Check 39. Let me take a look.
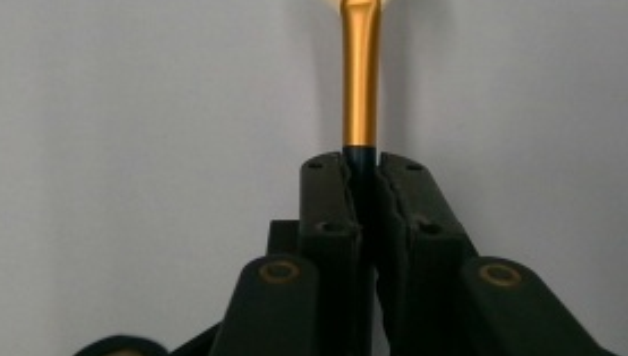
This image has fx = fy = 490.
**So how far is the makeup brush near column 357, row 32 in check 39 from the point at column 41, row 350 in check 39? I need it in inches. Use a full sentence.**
Taking depth into account, the makeup brush near column 357, row 32 in check 39 and the point at column 41, row 350 in check 39 are 4.5 inches apart.

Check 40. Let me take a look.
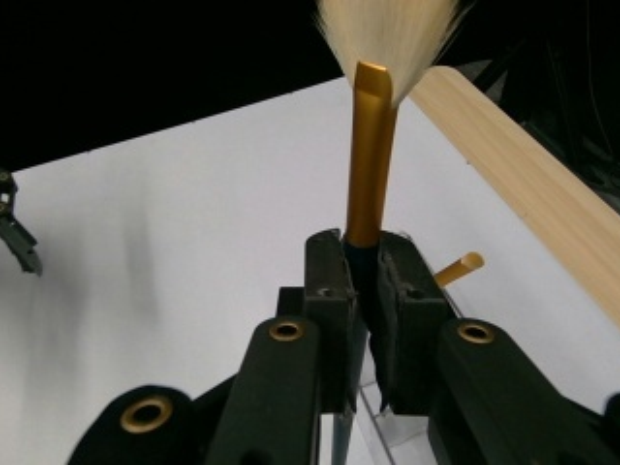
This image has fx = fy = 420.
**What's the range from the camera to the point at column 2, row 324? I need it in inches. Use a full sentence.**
The distance between the lens and the point at column 2, row 324 is 14.0 inches.

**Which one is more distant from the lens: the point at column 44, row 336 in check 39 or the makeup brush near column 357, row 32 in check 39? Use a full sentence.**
Between the point at column 44, row 336 in check 39 and the makeup brush near column 357, row 32 in check 39, the one lying at greater depth is the point at column 44, row 336 in check 39.

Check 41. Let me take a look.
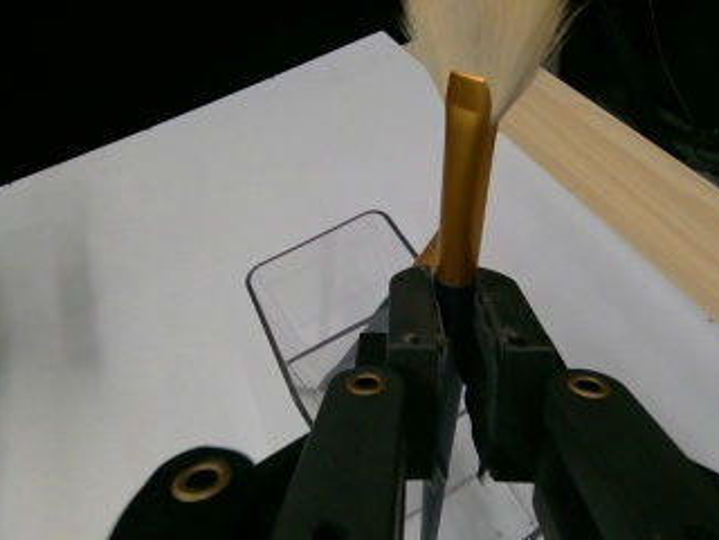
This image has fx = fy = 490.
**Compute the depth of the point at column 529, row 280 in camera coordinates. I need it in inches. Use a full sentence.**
In this image, the depth of the point at column 529, row 280 is roughly 11.1 inches.

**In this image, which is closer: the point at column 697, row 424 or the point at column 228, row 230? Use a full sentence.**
Comparing the point at column 697, row 424 with the point at column 228, row 230, the nearer to the camera is the point at column 697, row 424.

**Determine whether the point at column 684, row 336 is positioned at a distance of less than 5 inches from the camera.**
No

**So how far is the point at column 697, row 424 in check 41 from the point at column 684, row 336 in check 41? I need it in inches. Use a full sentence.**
The distance of the point at column 697, row 424 in check 41 from the point at column 684, row 336 in check 41 is about 1.8 inches.

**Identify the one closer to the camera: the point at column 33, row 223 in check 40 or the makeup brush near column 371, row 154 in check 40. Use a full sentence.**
Measured from the camera, the closer of the point at column 33, row 223 in check 40 and the makeup brush near column 371, row 154 in check 40 is the makeup brush near column 371, row 154 in check 40.

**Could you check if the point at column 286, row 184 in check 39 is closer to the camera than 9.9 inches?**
Yes

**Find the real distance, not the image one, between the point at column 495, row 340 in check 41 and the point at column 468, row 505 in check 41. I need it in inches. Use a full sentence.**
As the crow flies, the point at column 495, row 340 in check 41 to the point at column 468, row 505 in check 41 is 6.7 inches.

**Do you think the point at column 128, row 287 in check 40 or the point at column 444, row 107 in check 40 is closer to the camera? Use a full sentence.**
The nearer to the camera, of the point at column 128, row 287 in check 40 and the point at column 444, row 107 in check 40, is the point at column 128, row 287 in check 40.

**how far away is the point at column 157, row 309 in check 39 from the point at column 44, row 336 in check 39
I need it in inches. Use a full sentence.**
A string stretched from the point at column 44, row 336 in check 39 to the point at column 157, row 309 in check 39 would measure 1.3 inches.

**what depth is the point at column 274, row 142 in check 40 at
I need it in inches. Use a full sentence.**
The camera is separated from the point at column 274, row 142 in check 40 by 18.4 inches.

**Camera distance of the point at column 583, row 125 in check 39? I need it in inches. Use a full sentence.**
The estimated depth of the point at column 583, row 125 in check 39 from the camera is 4.6 inches.

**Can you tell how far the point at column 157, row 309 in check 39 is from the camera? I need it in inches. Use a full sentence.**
The camera sees the point at column 157, row 309 in check 39 at a depth of 5.0 inches.

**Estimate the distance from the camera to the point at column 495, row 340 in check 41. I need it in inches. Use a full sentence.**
From the lens, the point at column 495, row 340 in check 41 is about 3.0 inches away.

